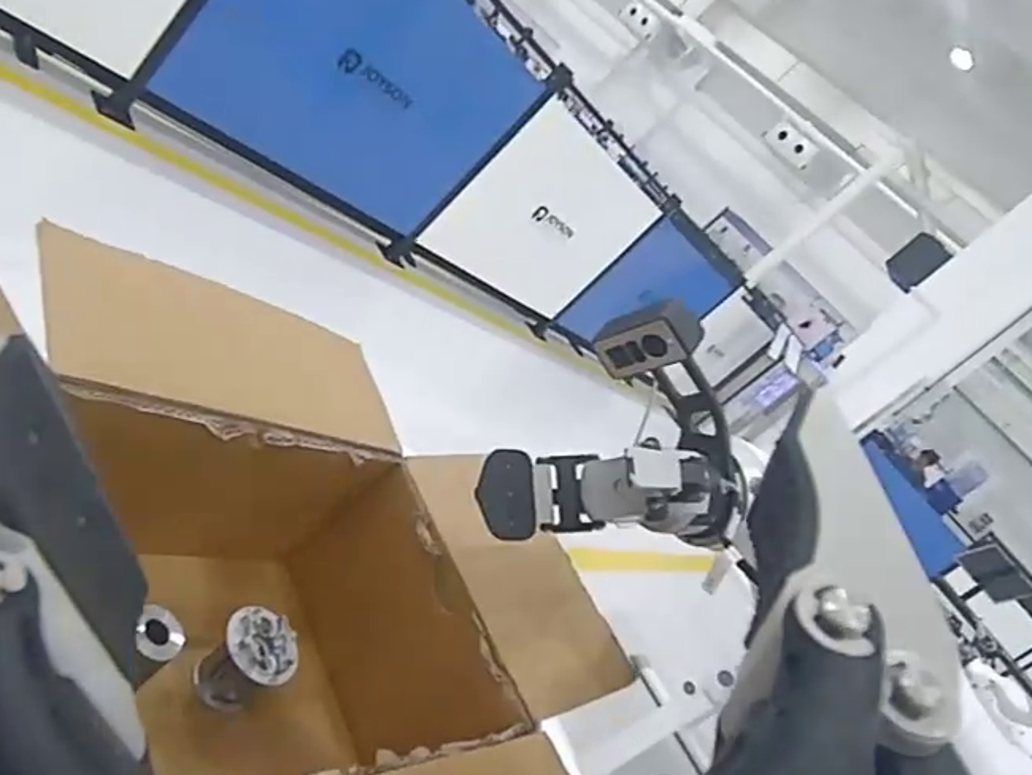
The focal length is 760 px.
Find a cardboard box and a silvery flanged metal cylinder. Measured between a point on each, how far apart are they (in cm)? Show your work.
Cardboard box: pixel (237, 432), depth ≈ 50.6 cm
Silvery flanged metal cylinder: pixel (258, 655), depth ≈ 51.5 cm
Offset across the image ≈ 15.4 cm
Depth offset = 51.5 − 50.6 = 0.9 cm
Total distance = √(offset across the image² + depth offset²) = √(15.4² + 0.9²) = 15.4 cm
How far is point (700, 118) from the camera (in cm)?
670.8
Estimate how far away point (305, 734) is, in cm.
56.7
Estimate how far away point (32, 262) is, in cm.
174.6
